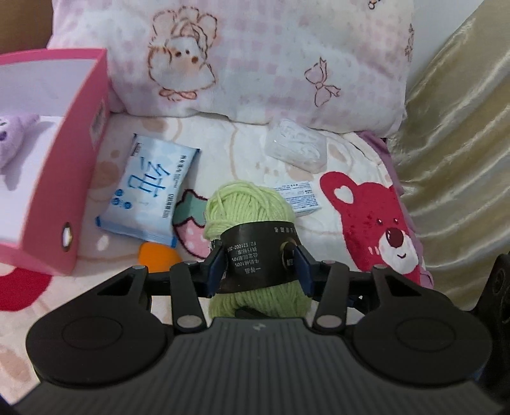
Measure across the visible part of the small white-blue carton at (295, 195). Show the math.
Real size ≈ 4.2 cm
Edges: (291, 183), (303, 215)
Size in pixels = √((303 - 291)² + (215 - 183)²) = 34 px
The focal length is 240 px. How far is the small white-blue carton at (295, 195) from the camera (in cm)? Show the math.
Depth = focal length × real size / size in pixels = 240 × 4.2 / 34 = 29.6 cm
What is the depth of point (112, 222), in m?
0.196
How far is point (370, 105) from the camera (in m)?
0.371
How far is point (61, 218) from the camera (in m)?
0.141
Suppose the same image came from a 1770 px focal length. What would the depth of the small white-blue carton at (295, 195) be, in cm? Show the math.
Depth = focal length × real size / size in pixels = 1770 × 4.2 / 34 = 218.6 cm
